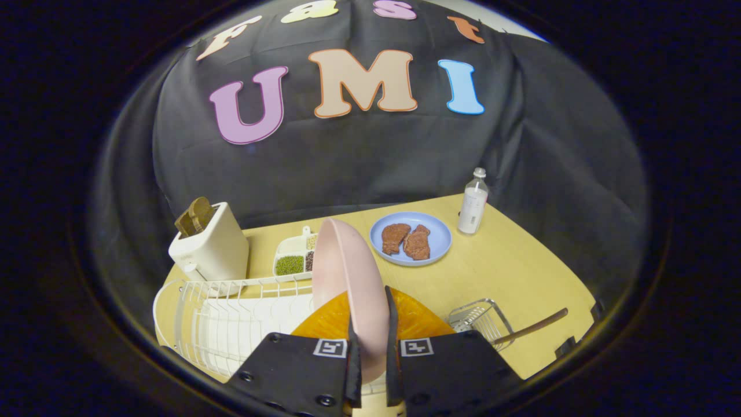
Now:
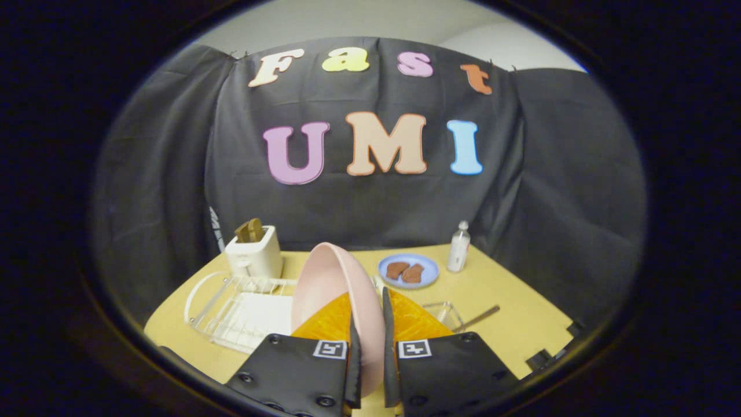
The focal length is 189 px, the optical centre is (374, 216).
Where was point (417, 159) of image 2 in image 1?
[405, 96]
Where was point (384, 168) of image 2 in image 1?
[364, 106]
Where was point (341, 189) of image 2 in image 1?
[309, 138]
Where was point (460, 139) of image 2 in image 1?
[455, 77]
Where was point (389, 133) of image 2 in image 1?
[367, 68]
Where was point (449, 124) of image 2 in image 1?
[440, 62]
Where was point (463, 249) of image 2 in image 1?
[481, 205]
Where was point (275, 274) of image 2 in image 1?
[237, 270]
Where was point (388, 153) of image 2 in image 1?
[368, 89]
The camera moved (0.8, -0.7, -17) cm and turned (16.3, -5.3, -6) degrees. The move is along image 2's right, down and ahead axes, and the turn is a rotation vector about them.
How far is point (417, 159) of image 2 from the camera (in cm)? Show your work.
Match in image 1: (405, 96)
Lens distortion: too large to triangulate
Depth: about 76.4 cm
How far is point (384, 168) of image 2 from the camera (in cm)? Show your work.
Match in image 1: (364, 106)
Lens distortion: too large to triangulate
Depth: about 76.1 cm
